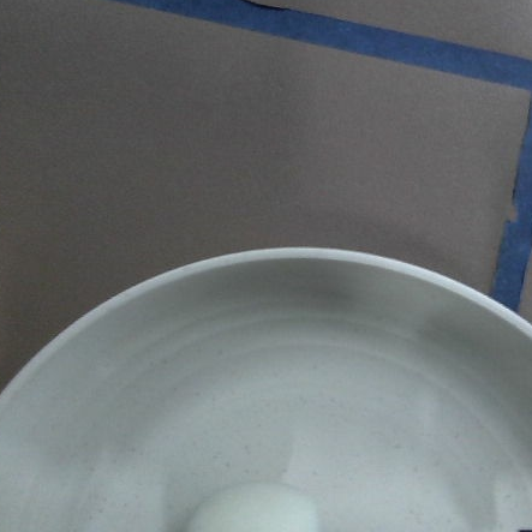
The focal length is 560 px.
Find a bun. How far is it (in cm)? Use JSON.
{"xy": [250, 510], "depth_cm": 16.5}
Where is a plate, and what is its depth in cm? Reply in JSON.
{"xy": [304, 352], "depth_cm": 16.9}
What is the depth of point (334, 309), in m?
0.165
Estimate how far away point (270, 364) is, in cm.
16.9
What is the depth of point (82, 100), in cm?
18.1
